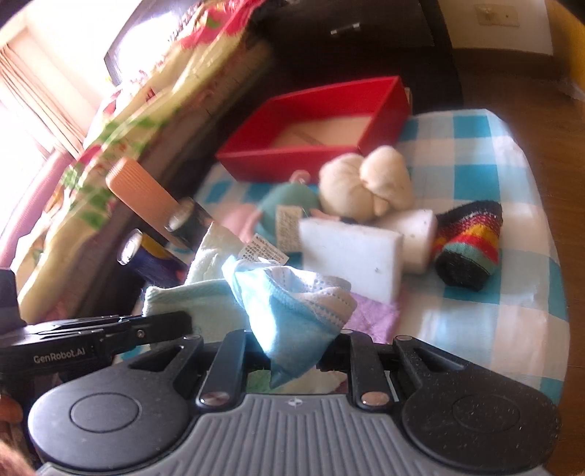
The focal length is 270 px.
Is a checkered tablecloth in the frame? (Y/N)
Y
